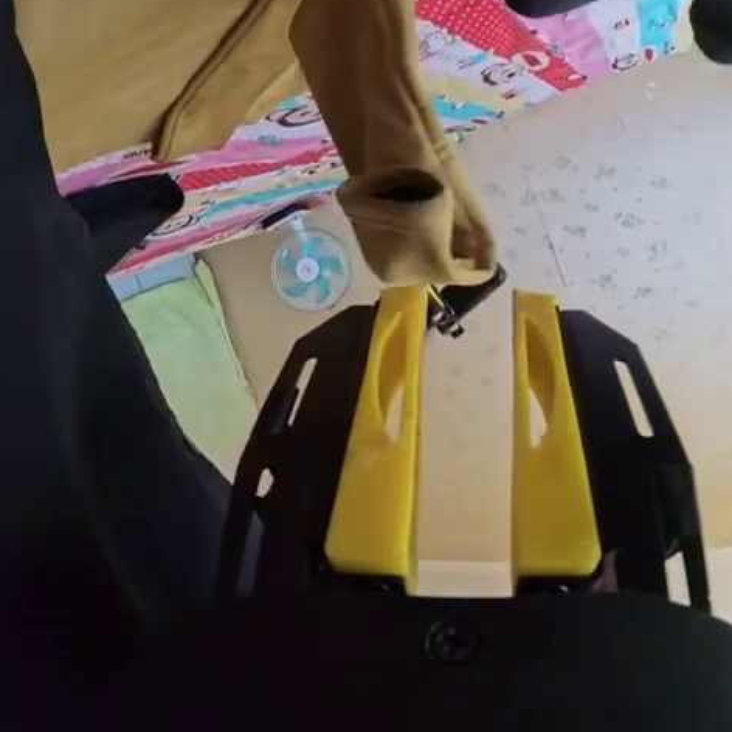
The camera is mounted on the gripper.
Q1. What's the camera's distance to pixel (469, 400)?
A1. About 2.18 m.

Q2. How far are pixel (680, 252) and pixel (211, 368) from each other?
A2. About 2.53 m.

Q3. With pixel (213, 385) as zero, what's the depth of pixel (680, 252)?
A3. About -1.30 m.

